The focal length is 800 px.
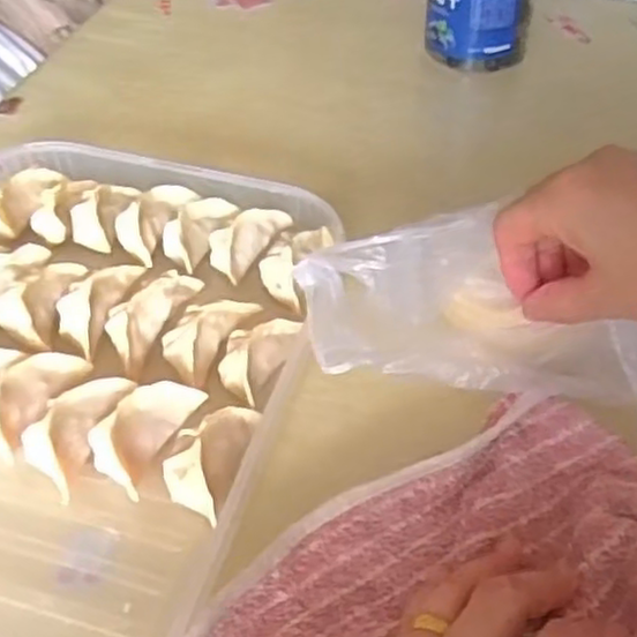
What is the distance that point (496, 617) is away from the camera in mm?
277

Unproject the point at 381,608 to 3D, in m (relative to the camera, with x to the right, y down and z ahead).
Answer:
(0.026, 0.117, 0.330)

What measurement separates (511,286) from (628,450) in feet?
0.298

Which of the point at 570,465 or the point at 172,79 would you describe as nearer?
the point at 570,465

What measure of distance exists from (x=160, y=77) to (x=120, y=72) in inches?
1.24

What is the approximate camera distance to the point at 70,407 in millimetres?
374

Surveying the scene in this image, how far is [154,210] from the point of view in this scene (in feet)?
1.546

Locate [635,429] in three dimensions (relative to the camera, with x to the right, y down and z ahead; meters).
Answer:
(0.146, 0.051, 0.365)

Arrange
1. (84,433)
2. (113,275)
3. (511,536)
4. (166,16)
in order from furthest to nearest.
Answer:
(166,16), (113,275), (84,433), (511,536)

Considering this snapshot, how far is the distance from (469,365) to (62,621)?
0.198 metres

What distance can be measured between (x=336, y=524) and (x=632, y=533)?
0.124m

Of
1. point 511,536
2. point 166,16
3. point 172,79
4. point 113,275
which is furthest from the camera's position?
point 166,16

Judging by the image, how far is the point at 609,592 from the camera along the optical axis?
12.81 inches

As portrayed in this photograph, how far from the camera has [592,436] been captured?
364mm

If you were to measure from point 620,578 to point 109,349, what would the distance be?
264mm

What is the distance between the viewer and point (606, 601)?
32.4cm

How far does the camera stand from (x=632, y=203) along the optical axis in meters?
0.285

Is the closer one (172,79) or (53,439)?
(53,439)

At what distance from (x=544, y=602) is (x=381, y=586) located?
7.1 centimetres

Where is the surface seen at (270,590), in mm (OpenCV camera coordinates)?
(-19, 109, 330)

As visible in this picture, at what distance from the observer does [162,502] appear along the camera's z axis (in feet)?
1.201

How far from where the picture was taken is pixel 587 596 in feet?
1.056

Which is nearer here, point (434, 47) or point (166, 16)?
point (434, 47)
